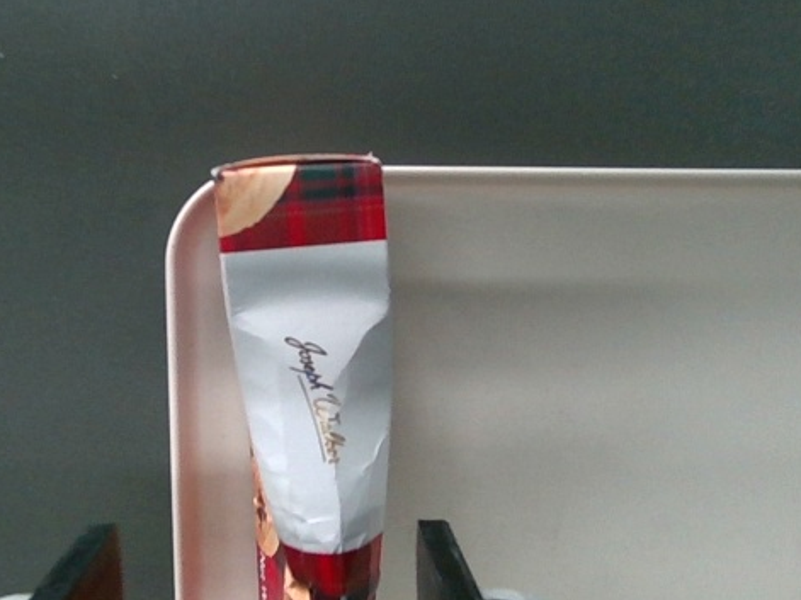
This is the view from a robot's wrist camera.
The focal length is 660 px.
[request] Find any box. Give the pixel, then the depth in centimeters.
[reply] column 306, row 369, 15.9 centimetres
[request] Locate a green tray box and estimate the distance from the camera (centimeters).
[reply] Not found.
